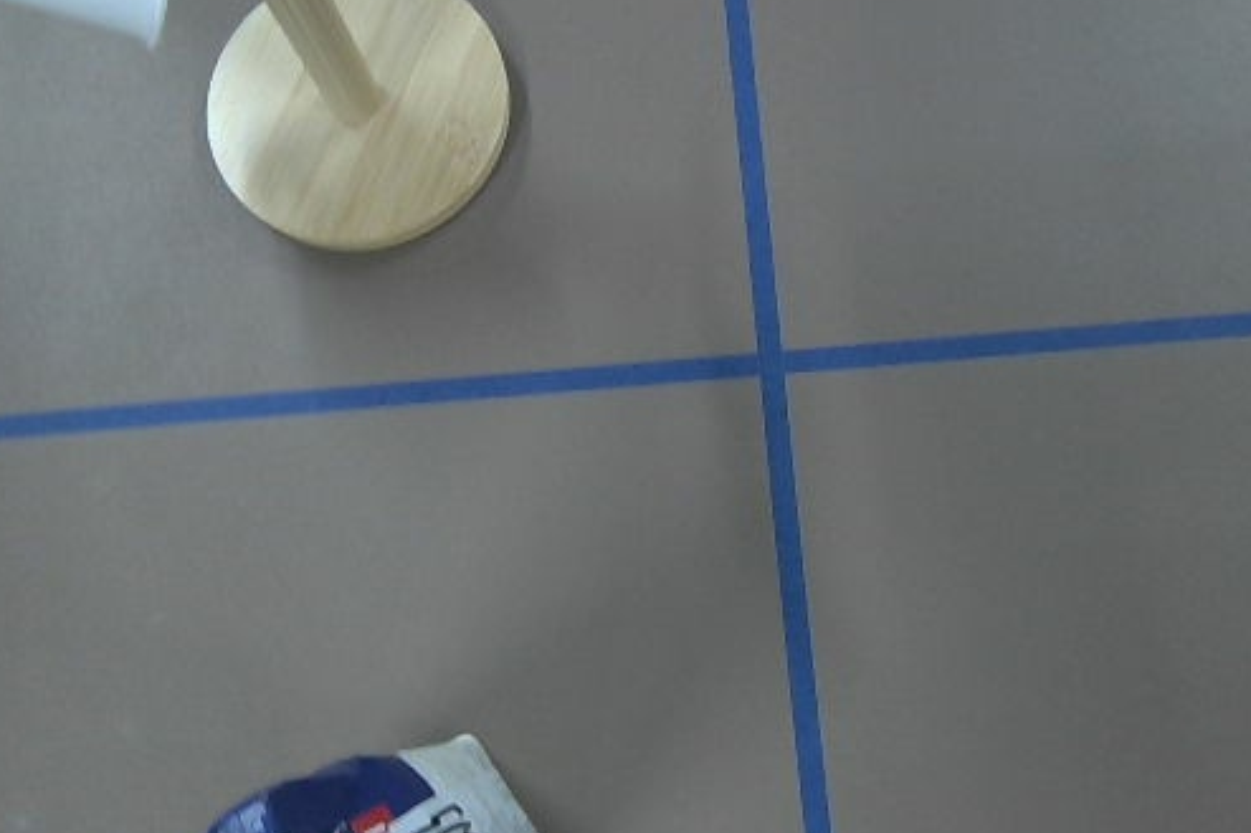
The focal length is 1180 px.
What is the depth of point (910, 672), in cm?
45.7
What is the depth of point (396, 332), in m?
0.491
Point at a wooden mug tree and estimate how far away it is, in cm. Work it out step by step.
Pixel: (358, 92)
Edge pixels: (222, 59), (489, 34)
Apparent size = √((489 - 222)² + (59 - 34)²) = 268 px
Actual size ≈ 11.5 cm
Distance = focal length · actual size / apparent size = 1180 · 11.5 / 268 = 50.6 cm
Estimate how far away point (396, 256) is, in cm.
49.7
